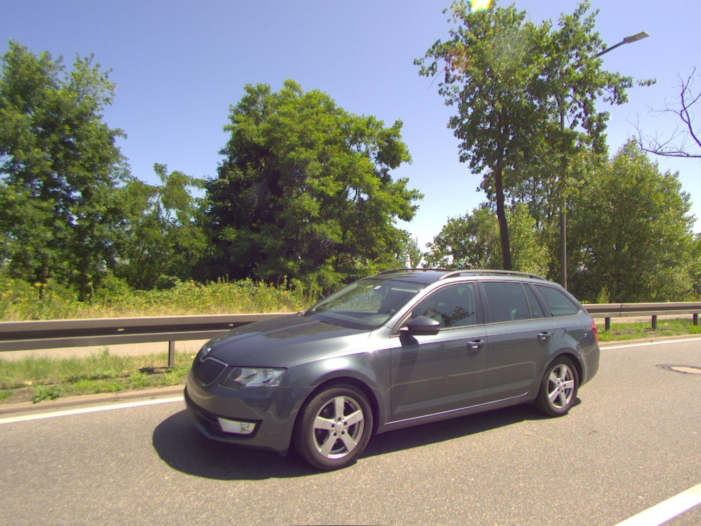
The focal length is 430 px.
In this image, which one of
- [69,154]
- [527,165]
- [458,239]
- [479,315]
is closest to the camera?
[479,315]

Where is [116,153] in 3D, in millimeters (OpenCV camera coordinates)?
(-10327, -4627, 18808)

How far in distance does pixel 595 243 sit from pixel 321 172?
12748 millimetres

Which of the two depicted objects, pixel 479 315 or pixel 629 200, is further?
pixel 629 200

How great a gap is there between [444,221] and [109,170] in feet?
63.7

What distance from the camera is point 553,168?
10126 mm

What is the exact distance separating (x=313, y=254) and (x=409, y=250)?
26.7 meters

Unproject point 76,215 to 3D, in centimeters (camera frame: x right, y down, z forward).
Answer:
(-1046, -174, 1619)

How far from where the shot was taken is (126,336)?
5072 millimetres

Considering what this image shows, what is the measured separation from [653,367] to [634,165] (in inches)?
633

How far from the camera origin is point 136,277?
65.2ft

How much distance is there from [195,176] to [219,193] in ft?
5.93

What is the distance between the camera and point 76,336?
4807 millimetres

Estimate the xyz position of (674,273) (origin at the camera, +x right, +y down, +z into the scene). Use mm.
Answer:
(15329, 476, 20764)

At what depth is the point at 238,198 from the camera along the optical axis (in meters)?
21.3

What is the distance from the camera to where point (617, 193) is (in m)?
20.1

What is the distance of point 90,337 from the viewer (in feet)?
15.9

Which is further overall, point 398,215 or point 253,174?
point 398,215

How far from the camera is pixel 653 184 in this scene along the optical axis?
19.5m

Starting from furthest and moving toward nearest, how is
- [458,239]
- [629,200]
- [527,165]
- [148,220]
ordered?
[458,239]
[629,200]
[148,220]
[527,165]

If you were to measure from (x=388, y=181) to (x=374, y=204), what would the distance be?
87.9 inches

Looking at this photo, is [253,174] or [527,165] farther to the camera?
[253,174]

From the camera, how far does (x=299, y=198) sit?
18.5m
